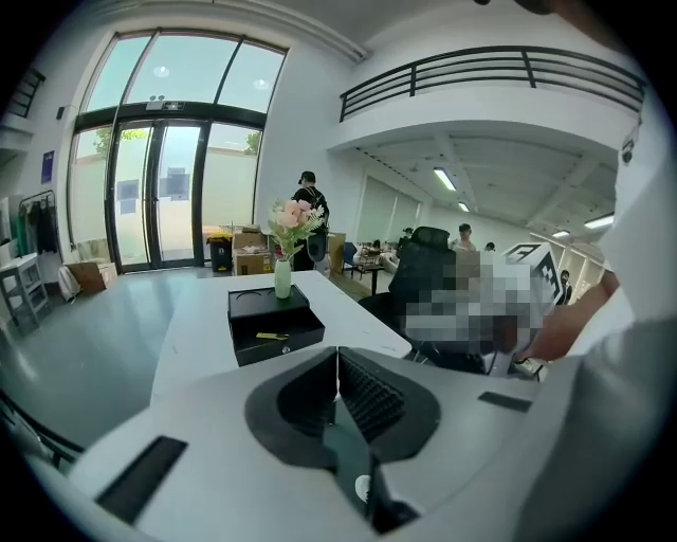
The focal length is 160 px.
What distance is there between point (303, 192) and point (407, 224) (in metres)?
4.43

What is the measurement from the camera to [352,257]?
3.92 metres

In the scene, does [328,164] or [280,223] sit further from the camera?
[328,164]

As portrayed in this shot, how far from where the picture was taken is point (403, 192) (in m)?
4.58

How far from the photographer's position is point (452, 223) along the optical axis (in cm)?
452.3

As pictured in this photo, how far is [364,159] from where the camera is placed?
333.4 centimetres

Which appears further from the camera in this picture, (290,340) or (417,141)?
(417,141)

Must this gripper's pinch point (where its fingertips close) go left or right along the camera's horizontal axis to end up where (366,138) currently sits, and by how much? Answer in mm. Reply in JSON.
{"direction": "right", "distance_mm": 435}

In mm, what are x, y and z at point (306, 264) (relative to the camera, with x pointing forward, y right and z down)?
(2324, -476, -85)

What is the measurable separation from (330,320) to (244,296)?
12.02 inches

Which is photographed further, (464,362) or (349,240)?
(349,240)

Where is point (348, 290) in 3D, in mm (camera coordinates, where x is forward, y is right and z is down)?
(3080, 195, 404)

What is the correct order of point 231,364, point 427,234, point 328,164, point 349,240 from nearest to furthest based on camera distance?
point 231,364, point 427,234, point 328,164, point 349,240

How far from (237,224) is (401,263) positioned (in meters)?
2.82

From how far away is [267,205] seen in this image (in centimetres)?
255.8

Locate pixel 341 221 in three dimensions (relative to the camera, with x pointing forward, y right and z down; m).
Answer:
(3.662, 0.062, -1.132)

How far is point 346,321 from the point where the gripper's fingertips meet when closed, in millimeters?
481

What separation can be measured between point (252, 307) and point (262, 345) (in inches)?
5.82

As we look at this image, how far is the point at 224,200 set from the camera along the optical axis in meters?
2.31

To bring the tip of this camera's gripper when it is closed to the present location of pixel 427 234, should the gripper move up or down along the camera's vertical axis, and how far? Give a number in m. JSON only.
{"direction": "up", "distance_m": 0.371}

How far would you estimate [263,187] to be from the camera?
7.939 feet

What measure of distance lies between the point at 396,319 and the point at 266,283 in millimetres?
979

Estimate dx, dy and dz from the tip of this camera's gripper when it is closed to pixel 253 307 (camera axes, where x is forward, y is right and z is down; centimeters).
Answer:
(32.8, -26.2, 5.9)

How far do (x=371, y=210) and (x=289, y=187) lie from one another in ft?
7.86

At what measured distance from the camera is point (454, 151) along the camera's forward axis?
1.91 meters

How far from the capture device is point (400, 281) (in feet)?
4.86

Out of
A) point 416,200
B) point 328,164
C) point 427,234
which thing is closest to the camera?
point 427,234
